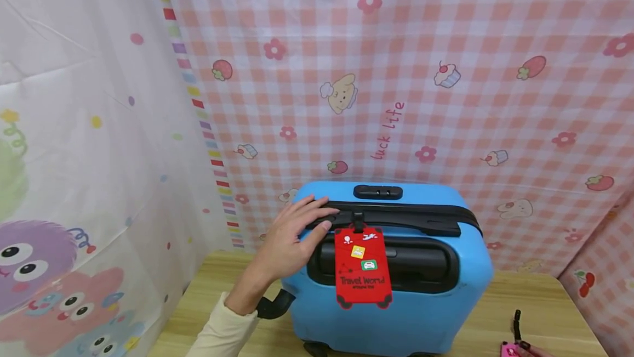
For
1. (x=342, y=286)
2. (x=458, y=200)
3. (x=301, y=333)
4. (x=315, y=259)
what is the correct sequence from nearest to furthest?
(x=342, y=286) < (x=315, y=259) < (x=458, y=200) < (x=301, y=333)

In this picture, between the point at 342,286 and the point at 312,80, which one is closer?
the point at 342,286

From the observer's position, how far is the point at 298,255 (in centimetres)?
35.4

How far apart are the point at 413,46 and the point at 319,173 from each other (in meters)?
0.325

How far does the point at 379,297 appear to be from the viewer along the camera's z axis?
1.056ft

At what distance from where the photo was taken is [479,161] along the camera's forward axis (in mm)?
539

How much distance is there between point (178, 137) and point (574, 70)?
735 mm

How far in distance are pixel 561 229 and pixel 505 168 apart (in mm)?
239

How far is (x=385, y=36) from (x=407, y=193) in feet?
0.925

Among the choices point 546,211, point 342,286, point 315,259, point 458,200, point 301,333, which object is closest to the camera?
point 342,286

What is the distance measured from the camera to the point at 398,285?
0.368 m

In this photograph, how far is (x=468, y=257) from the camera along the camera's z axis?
0.357 metres

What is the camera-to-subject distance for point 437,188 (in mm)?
482

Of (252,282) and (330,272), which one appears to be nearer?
(252,282)

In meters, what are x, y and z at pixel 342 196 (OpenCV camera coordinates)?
(0.044, 0.034, 0.466)

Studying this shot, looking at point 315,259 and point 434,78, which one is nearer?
point 315,259

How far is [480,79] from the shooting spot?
442 mm

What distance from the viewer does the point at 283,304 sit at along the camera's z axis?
0.391m

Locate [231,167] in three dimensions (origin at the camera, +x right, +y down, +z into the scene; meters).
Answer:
(-0.197, -0.029, 0.638)

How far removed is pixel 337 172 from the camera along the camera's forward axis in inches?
24.13

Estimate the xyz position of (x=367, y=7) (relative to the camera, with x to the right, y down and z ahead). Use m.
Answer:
(0.072, -0.275, 0.394)

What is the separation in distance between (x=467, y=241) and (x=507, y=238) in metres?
0.405

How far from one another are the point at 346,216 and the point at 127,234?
0.404 m
